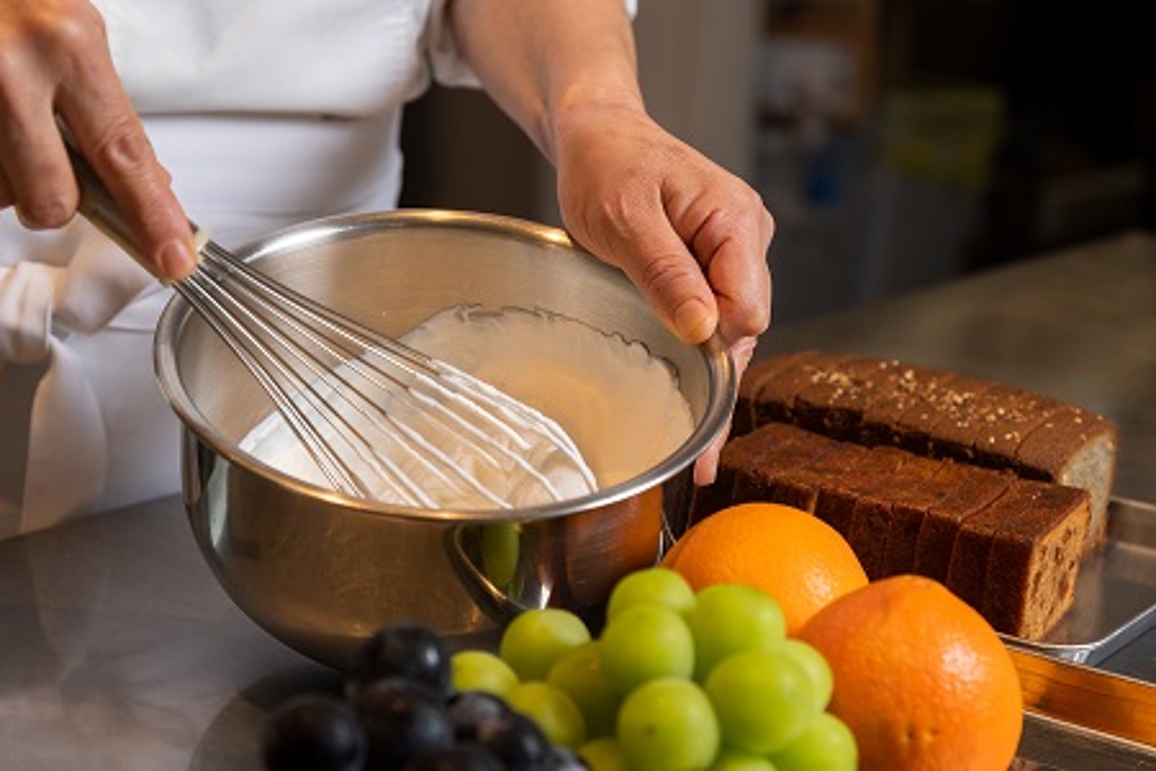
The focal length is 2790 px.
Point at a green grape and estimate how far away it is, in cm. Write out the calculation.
Pixel: (761, 700)
Opposite edges: (712, 669), (805, 726)
Size in pixels = √((805 - 712)² + (726 - 669)²) = 109 px
Real size ≈ 3.2 cm
Depth = focal length · real size / size in pixels = 2790 · 3.2 / 109 = 81.9 cm
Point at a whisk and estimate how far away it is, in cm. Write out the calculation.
Pixel: (368, 391)
Opposite edges: (80, 206), (558, 499)
Size in pixels = √((558 - 80)² + (499 - 206)²) = 561 px
Real size ≈ 21.1 cm
Depth = focal length · real size / size in pixels = 2790 · 21.1 / 561 = 104.9 cm
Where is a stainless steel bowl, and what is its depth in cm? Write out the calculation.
Pixel: (399, 546)
Opposite edges: (188, 494), (733, 376)
Size in pixels = √((733 - 188)² + (494 - 376)²) = 558 px
Real size ≈ 19.1 cm
Depth = focal length · real size / size in pixels = 2790 · 19.1 / 558 = 95.5 cm
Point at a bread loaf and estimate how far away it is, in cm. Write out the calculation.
Pixel: (920, 520)
Opposite edges: (725, 453), (1075, 571)
Size in pixels = √((1075 - 725)² + (571 - 453)²) = 369 px
Real size ≈ 14.8 cm
Depth = focal length · real size / size in pixels = 2790 · 14.8 / 369 = 111.9 cm
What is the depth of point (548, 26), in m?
1.248
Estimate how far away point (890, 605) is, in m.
0.911
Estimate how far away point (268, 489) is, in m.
0.934
